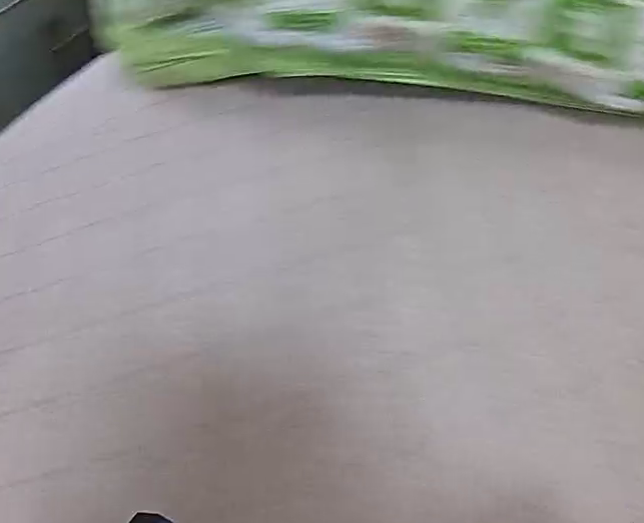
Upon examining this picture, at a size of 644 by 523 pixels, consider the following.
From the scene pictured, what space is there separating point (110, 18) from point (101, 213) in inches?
5.28

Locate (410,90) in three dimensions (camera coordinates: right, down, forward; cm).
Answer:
(5.1, -10.6, 36.8)

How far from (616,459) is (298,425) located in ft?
0.364

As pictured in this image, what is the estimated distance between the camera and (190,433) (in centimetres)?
20.9

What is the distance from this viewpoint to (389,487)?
0.613 ft

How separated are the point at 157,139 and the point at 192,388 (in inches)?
7.25

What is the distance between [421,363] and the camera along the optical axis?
0.728 ft

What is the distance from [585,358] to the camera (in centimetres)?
21.6

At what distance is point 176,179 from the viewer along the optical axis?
0.322 meters

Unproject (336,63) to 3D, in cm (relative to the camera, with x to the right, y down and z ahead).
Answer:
(0.5, -11.2, 33.7)

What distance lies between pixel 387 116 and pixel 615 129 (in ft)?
0.442

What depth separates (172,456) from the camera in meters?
0.203

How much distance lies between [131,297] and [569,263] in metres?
0.192

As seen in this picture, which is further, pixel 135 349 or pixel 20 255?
pixel 20 255

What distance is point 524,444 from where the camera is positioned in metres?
0.192

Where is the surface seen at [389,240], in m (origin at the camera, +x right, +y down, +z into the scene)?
(0.029, -0.009, 0.271)

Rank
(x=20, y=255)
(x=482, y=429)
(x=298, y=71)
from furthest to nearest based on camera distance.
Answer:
(x=298, y=71), (x=20, y=255), (x=482, y=429)

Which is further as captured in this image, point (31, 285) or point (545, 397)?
point (31, 285)

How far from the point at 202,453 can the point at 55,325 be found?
0.101 metres

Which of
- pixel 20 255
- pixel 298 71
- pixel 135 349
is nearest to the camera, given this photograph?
pixel 135 349

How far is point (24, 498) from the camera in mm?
195

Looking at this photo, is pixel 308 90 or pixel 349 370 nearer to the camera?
pixel 349 370

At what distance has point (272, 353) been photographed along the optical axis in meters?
0.232
